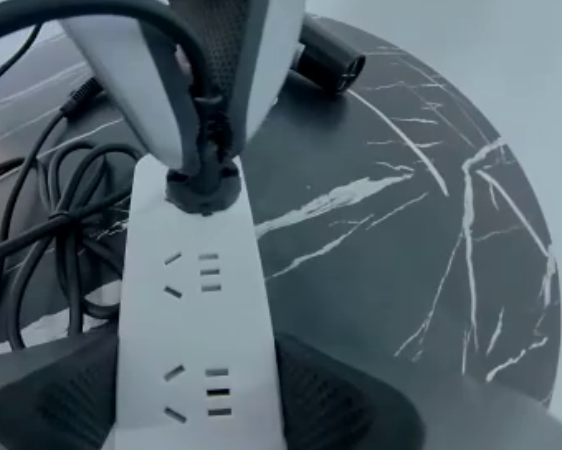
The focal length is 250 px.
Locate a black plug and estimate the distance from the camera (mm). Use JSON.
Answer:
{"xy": [200, 174], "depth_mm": 88}

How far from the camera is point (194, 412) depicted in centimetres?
6.8

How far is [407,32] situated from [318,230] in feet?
1.412

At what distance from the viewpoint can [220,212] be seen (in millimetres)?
100

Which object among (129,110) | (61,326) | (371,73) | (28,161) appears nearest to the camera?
(129,110)

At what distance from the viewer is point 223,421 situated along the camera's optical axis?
6.9 cm

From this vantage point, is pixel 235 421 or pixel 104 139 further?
pixel 104 139

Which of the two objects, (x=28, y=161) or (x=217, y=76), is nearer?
(x=217, y=76)

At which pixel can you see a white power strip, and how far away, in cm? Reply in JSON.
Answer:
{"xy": [190, 391], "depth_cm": 7.1}

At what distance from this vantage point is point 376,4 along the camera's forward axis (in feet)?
1.162

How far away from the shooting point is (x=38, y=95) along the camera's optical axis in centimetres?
16.5

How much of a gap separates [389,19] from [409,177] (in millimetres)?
370

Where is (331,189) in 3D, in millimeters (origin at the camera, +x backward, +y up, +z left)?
(-161, 22, -32)

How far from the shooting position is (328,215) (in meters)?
0.150

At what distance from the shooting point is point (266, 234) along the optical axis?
5.30 inches

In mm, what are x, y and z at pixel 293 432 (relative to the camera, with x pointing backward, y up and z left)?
(-71, -67, -8)

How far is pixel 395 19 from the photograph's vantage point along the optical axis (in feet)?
1.151

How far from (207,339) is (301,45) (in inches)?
9.07

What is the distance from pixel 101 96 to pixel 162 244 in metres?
0.193
